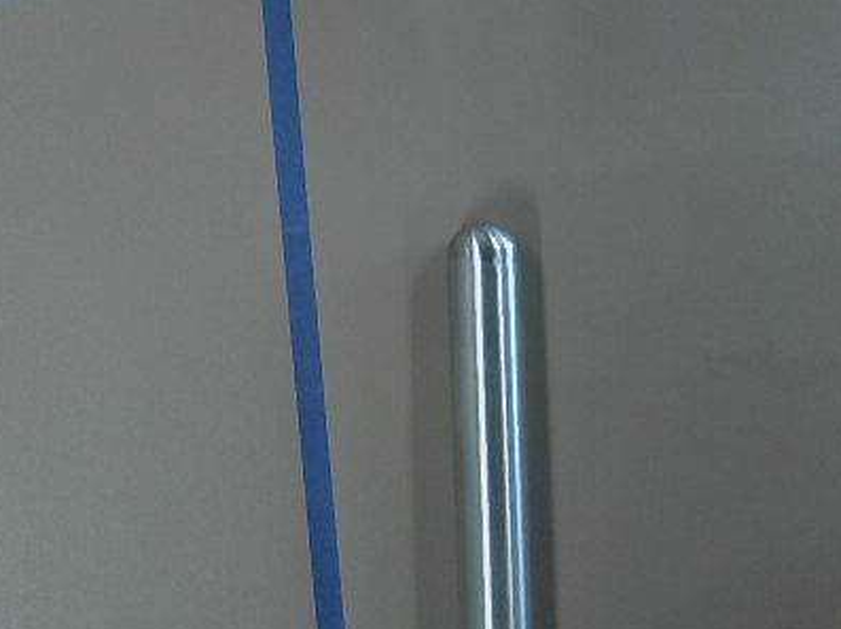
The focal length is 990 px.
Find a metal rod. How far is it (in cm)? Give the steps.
Position in the image: (486, 267)
Edges: (459, 483), (524, 481)
Apparent span = sqrt((524 - 459)^2 + (483 - 481)^2) = 65 px
Physical span: about 2.2 cm
Distance = focal length * physical span / apparent span = 990 * 2.2 / 65 = 33.5 cm
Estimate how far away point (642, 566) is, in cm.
35.5
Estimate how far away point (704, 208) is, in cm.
34.5
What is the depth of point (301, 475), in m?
0.351
